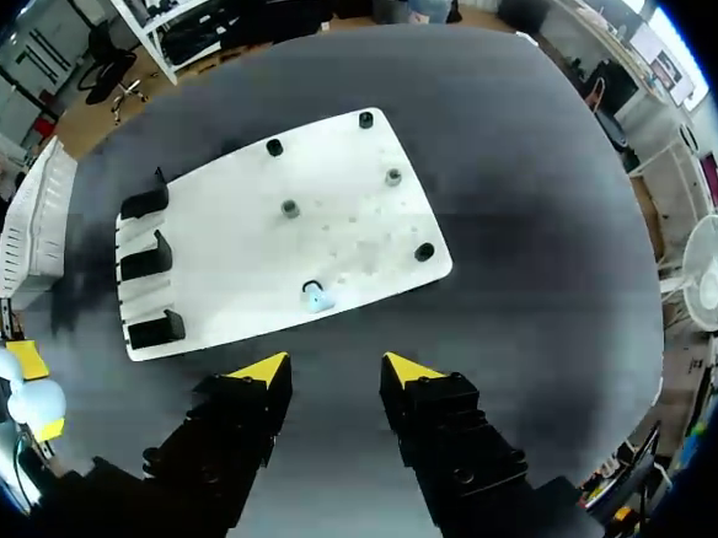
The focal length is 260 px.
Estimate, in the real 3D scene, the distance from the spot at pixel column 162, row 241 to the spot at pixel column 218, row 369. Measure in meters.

The distance is about 0.109 m.

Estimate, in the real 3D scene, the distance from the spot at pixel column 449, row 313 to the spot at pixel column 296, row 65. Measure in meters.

The distance is about 0.301 m.

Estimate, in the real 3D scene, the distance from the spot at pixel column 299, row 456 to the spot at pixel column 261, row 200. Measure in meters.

The distance is about 0.206 m.

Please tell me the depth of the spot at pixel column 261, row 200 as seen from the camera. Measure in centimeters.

Estimated at 18.9 cm.

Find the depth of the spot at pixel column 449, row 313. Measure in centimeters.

I'd say 18.1 cm.

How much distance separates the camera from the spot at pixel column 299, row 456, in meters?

Depth: 0.162 m.

